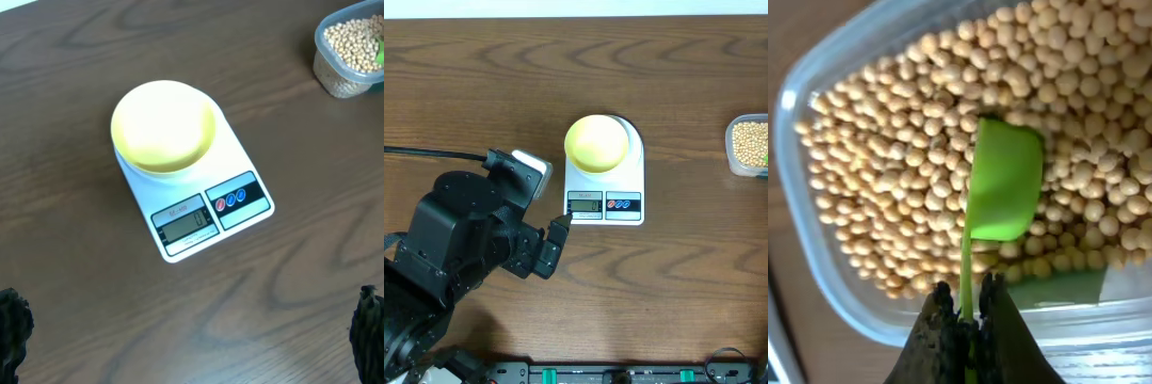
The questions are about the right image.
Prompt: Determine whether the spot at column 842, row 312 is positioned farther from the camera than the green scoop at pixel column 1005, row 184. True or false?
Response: True

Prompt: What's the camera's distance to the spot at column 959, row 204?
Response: About 14 cm from the camera.

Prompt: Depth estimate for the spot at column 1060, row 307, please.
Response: 12 cm from the camera.

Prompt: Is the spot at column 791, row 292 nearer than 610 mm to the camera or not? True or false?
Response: True

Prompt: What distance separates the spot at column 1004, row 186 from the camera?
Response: Roughly 13 cm from the viewpoint.

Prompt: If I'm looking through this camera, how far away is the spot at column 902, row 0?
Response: About 12 cm.

